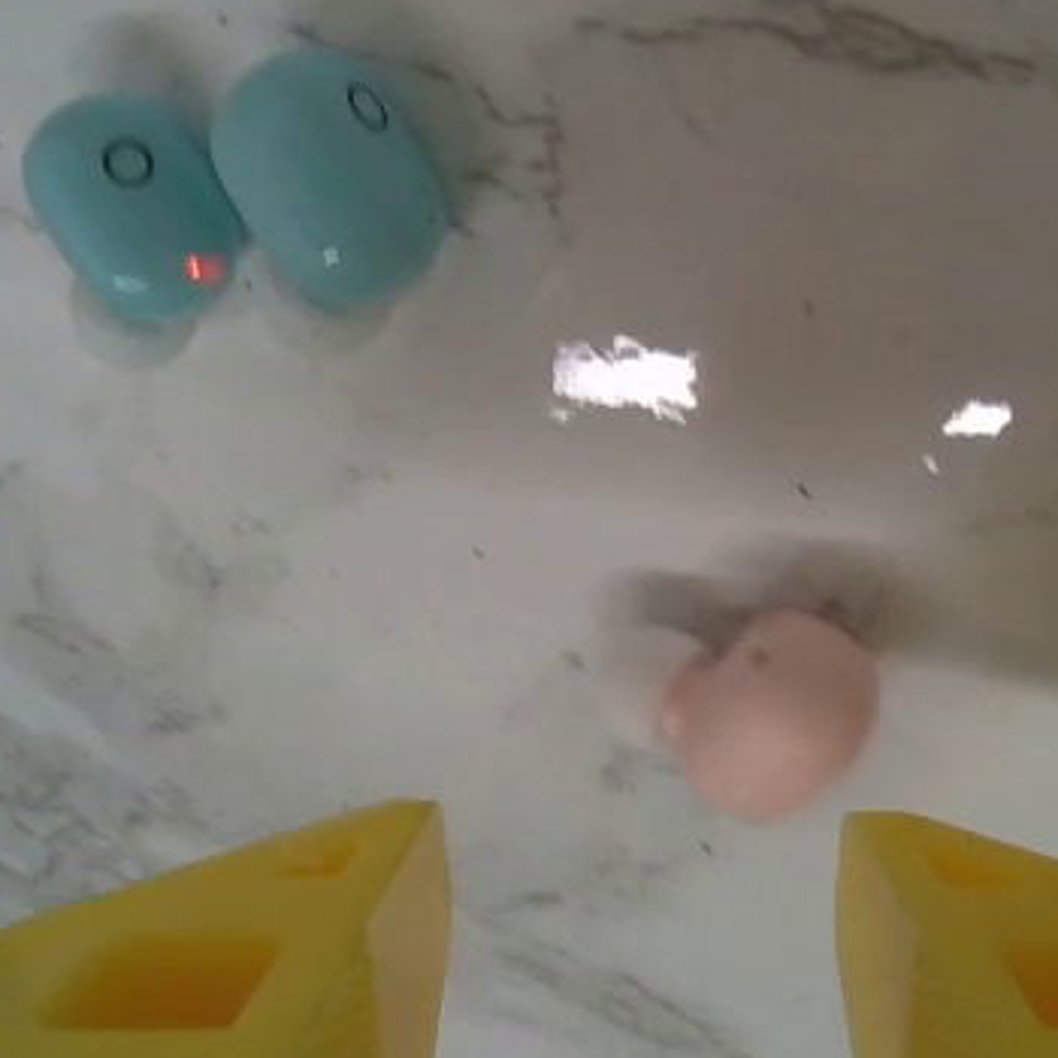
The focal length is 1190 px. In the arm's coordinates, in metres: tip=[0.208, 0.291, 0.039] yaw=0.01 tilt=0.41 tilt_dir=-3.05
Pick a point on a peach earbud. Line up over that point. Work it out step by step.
Peach earbud: pixel (772, 717)
Where the gripper would land: (722, 719)
Error right in the image ≈ 0.004 m
Error up in the image ≈ 0.002 m
Image right, in the arm's axes = (cos(yaw), sin(yaw)) = (cos(0.01), sin(0.01)) = (1.000, 0.010)
Image up, in the arm's axes = (-sin(yaw), cos(yaw)) = (-0.010, 1.000)
Move = error right × image right + error up × image up = 0.004 × (1.000, 0.010) + 0.002 × (-0.010, 1.000) = (0.004, 0.002) m
Target = tip + move = (0.208, 0.291) + (0.004, 0.002) = (0.212, 0.293) m
Distance to move = √(0.004² + 0.002²) = 0.004 m
Lined up before moving (within 0.02 m)? 0.004 < 0.02, so yes
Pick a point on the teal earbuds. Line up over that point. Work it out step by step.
Teal earbuds: pixel (249, 210)
Where the gripper would land: (722, 719)
Error right in the image ≈ -0.040 m
Error up in the image ≈ 0.044 m
Image right, in the arm's axes = (cos(yaw), sin(yaw)) = (cos(0.01), sin(0.01)) = (1.000, 0.010)
Image up, in the arm's axes = (-sin(yaw), cos(yaw)) = (-0.010, 1.000)
Move = error right × image right + error up × image up = -0.040 × (1.000, 0.010) + 0.044 × (-0.010, 1.000) = (-0.040, 0.044) m
Target = tip + move = (0.208, 0.291) + (-0.040, 0.044) = (0.168, 0.335) m
Distance to move = √((-0.040)² + 0.044²) = 0.059 m
Lined up before moving (within 0.02 m)? 0.059 ≥ 0.02, so no
